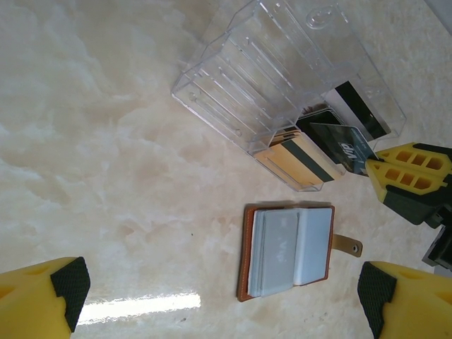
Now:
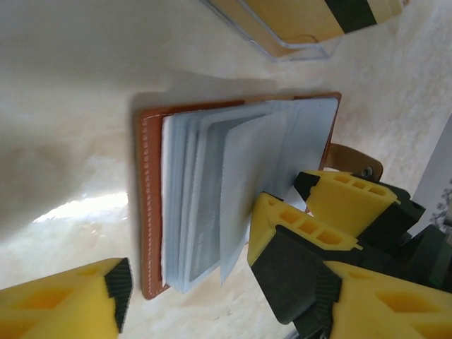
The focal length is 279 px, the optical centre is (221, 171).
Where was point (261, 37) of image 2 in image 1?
[291, 182]
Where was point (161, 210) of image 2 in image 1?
[251, 251]
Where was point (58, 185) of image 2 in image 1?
[220, 232]
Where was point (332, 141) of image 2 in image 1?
[334, 233]
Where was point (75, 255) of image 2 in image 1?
[218, 264]
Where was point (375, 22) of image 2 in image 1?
[333, 179]
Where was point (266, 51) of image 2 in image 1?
[293, 187]
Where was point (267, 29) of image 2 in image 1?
[293, 180]
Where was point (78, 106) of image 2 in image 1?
[230, 205]
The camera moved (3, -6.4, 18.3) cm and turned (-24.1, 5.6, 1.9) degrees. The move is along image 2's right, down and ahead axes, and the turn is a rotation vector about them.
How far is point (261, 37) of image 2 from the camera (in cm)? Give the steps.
Match in image 1: (291, 182)
Lens distortion: small
With the camera's turn undone = (291, 182) rotated by (24.1, -5.6, -1.9) degrees = (265, 58)
Disparity in y = 58 - 37 = 21 px
Pixels from centre = 58 - 171 = -113 px
Depth = (focal length · move down - pixels from centre · move ahead) / disparity = (279 · (-6.4) - (-113) · 18.3) / 21 = (-1785.6 - (-2067.9)) / 21 = 282.3 / 21 = 13.4 cm
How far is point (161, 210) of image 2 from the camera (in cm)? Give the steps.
Match in image 1: (251, 251)
Lens distortion: small
With the camera's turn undone = (251, 251) rotated by (24.1, -5.6, -1.9) degrees = (223, 131)
Disparity in y = 131 - 210 = -79 px
Pixels from centre = 131 - 171 = -40 px
Depth = (focal length · move down - pixels from centre · move ahead) / disparity = (279 · (-6.4) - (-40) · 18.3) / (-79) = (-1785.6 - (-732)) / (-79) = -1053.6 / (-79) = 13.3 cm
